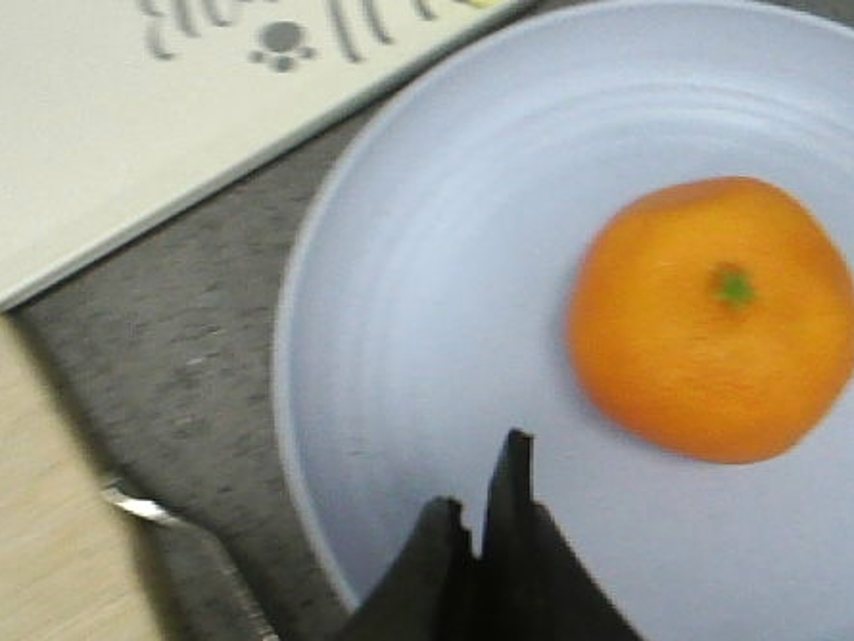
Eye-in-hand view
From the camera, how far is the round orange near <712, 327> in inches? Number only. 8.5
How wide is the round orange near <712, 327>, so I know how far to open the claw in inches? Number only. 2.7
